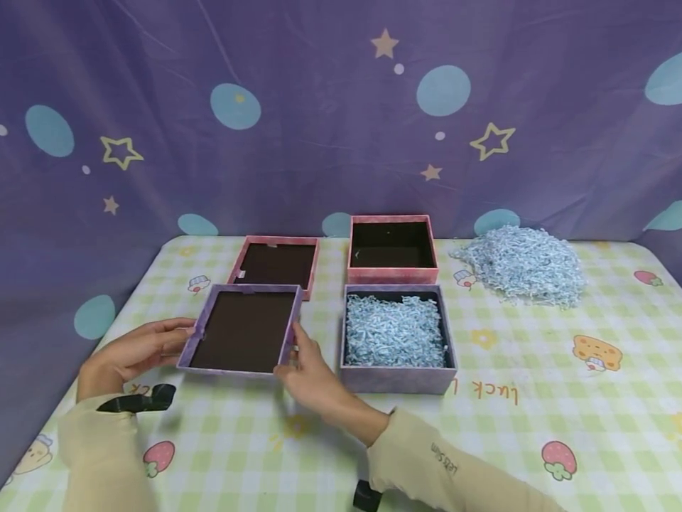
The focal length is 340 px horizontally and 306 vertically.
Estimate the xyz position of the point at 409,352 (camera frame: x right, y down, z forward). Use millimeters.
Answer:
(94, 146, 458)

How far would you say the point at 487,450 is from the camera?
16.93 inches

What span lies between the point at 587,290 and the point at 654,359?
0.141m

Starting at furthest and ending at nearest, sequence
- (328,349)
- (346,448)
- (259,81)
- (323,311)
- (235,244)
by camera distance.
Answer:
1. (235,244)
2. (323,311)
3. (328,349)
4. (259,81)
5. (346,448)

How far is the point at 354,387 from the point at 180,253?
1.572 ft

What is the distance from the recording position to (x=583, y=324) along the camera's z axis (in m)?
0.548

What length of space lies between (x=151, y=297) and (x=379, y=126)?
528 millimetres

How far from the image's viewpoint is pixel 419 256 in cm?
67.0

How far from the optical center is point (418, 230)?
657mm

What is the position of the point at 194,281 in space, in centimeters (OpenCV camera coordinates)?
(-28.4, 5.6, 65.9)

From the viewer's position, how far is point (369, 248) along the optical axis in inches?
27.03

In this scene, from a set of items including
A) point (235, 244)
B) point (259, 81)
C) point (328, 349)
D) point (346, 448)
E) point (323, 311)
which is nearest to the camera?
point (346, 448)

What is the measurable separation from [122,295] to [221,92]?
1.429 ft

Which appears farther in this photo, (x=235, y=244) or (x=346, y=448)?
(x=235, y=244)

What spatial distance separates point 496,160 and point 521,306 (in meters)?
0.278

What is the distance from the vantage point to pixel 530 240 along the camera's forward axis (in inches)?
22.49

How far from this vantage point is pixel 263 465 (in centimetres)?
43.0

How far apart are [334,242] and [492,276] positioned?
12.40 inches

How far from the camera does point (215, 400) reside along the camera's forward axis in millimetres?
485

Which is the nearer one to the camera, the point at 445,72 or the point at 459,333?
the point at 445,72

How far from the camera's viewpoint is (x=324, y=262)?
689mm

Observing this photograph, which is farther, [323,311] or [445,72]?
[323,311]

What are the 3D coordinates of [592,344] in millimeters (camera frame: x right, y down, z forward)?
(392, 153, 522)
